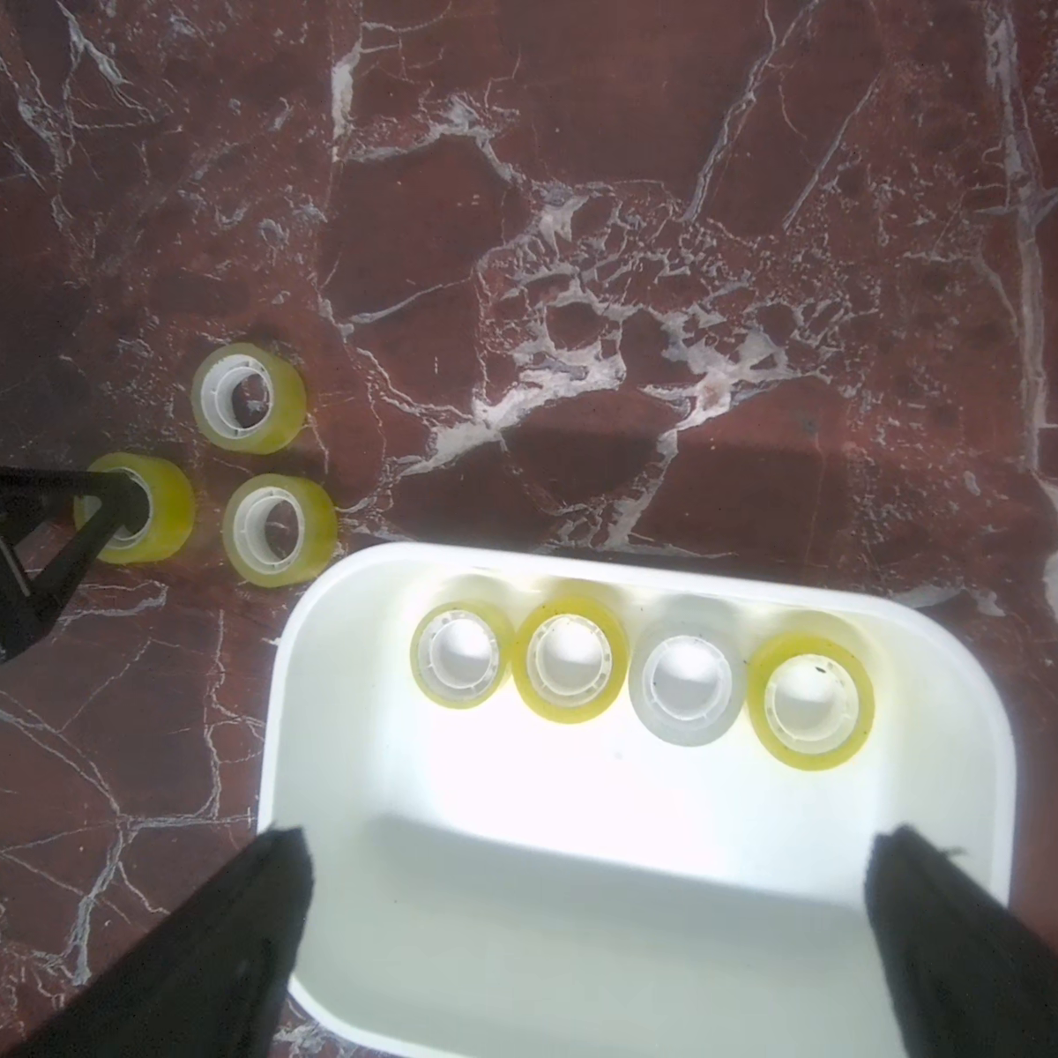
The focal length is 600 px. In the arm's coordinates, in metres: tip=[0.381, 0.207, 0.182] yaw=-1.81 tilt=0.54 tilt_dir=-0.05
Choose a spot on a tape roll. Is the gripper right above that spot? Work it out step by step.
Tape roll: at (237, 361)
Where the gripper would land: (628, 682)
Error right in the image ~ -0.178 m
Error up in the image ~ 0.128 m
Image right, in the arm's axes = (cos(yaw), sin(yaw)) = (cos(-1.81), sin(-1.81)) = (-0.237, -0.972)
Image up, in the arm's axes = (-sin(yaw), cos(yaw)) = (0.972, -0.237)
Move = error right * image right + error up * image up = -0.178 * (-0.237, -0.972) + 0.128 * (0.972, -0.237) = (0.167, 0.143) m
Target = tip + move = (0.381, 0.207) + (0.167, 0.143) = (0.548, 0.350) m
Length of the move = sqrt(0.167**2 + 0.143**2) = 0.220 m
Lined up (within 0.02 m)? 0.220 >= 0.02, so no
